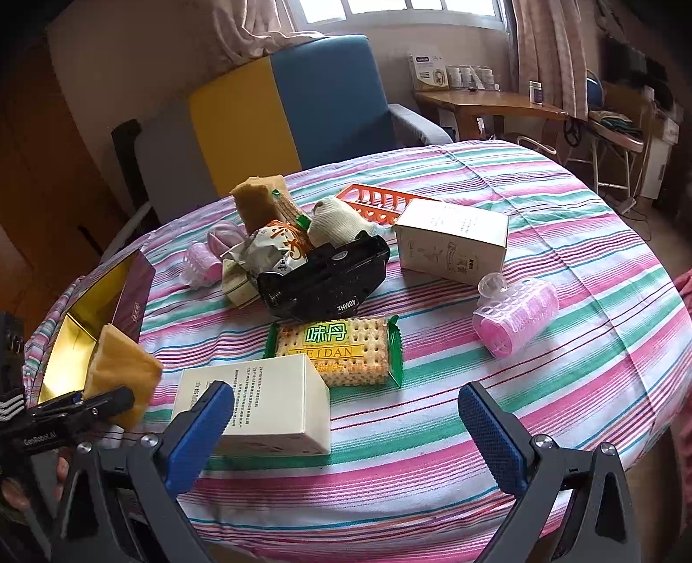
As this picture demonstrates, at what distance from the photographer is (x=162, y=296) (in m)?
0.334

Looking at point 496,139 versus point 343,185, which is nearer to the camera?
point 343,185

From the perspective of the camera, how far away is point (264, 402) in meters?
0.132

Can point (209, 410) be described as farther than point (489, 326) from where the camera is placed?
No

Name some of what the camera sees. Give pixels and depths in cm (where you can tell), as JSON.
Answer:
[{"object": "tablecloth", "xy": [566, 241], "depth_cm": 22.7}, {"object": "orange rack", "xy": [381, 202]}, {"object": "biscuit pack", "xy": [342, 351], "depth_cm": 18.6}, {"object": "taller cream box", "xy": [452, 241], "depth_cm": 20.3}]

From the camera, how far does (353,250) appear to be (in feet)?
0.744

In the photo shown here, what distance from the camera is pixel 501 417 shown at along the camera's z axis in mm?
73

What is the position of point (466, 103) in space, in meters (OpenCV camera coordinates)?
(0.389, -0.589, 0.676)

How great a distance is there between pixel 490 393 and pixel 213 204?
58.9 centimetres

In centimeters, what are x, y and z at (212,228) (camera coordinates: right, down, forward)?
(-18.2, -7.5, 33.3)

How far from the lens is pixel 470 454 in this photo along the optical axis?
0.418ft

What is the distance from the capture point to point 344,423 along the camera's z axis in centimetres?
16.3

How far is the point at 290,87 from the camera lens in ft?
2.613

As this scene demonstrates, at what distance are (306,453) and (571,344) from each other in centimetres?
21.3

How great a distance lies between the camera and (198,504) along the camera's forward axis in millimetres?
128

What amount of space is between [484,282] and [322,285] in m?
0.128

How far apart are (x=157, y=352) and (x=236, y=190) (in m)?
0.231

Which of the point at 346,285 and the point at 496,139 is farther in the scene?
the point at 496,139
